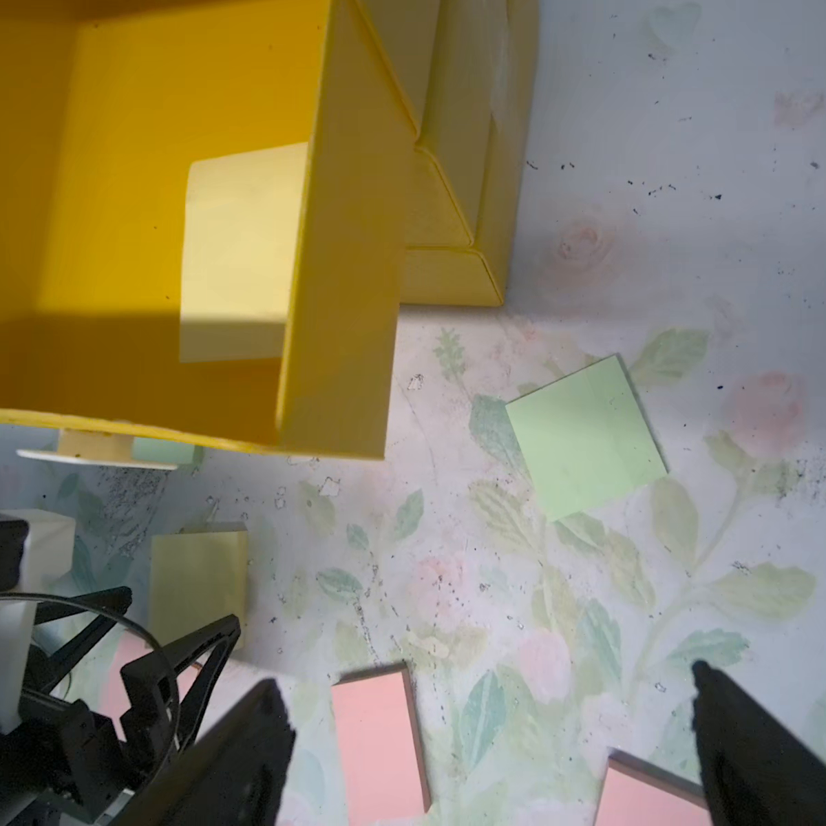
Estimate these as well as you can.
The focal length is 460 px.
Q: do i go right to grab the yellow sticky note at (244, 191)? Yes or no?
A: no
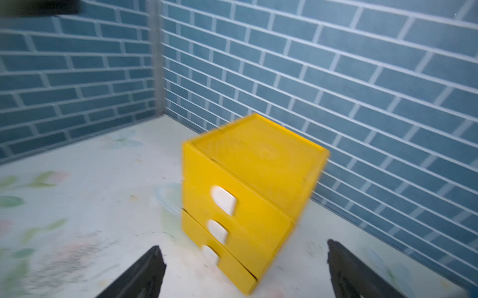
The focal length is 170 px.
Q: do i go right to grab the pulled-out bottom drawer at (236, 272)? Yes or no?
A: no
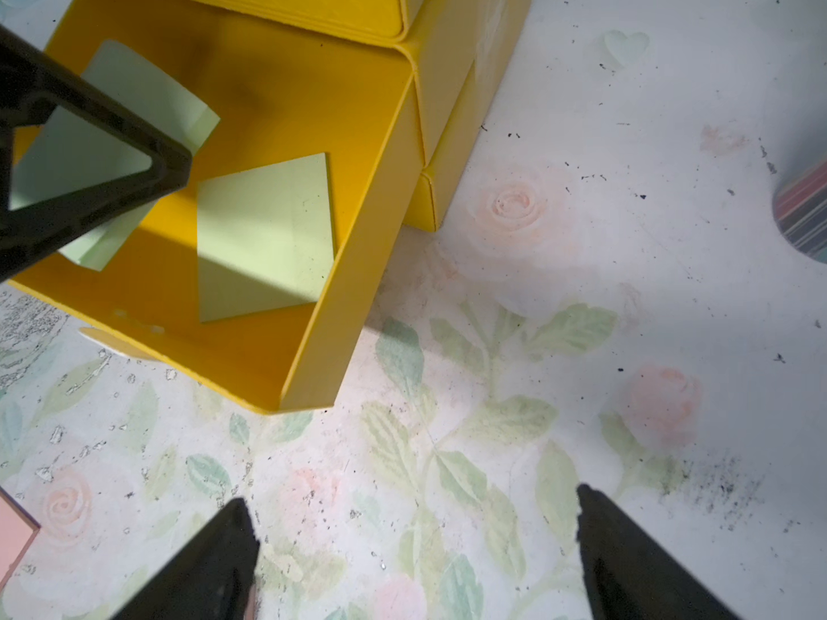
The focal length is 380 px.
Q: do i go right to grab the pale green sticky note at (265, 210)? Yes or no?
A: no
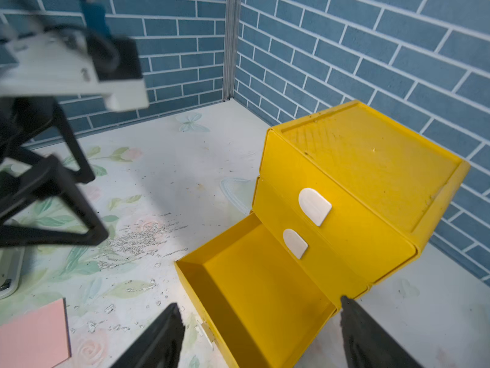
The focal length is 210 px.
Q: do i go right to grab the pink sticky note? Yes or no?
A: no
